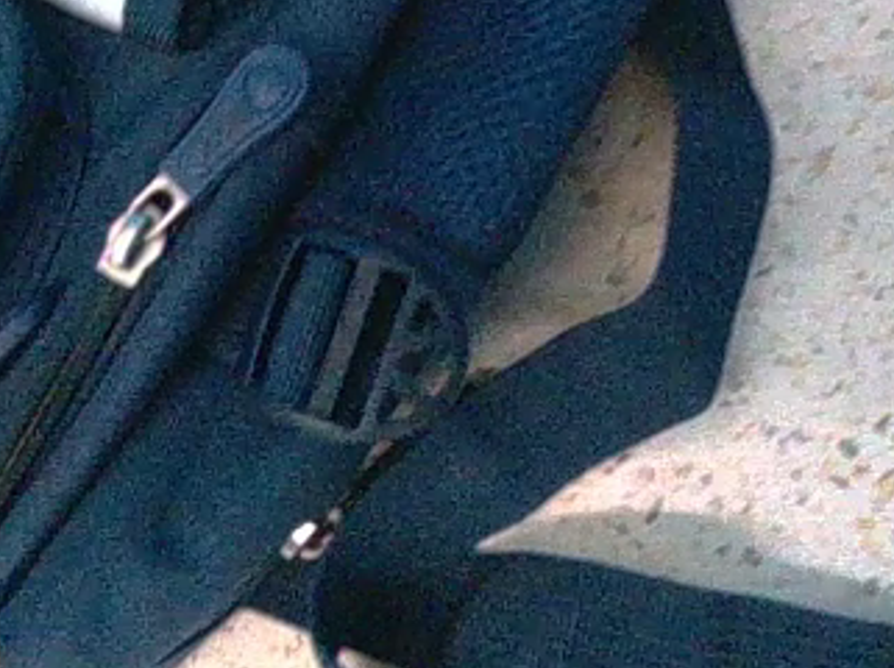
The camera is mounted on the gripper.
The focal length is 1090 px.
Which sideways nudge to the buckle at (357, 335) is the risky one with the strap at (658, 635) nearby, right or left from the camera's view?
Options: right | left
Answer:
right
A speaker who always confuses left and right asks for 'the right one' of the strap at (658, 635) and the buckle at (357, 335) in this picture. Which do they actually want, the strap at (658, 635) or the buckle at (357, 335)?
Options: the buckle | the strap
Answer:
the buckle
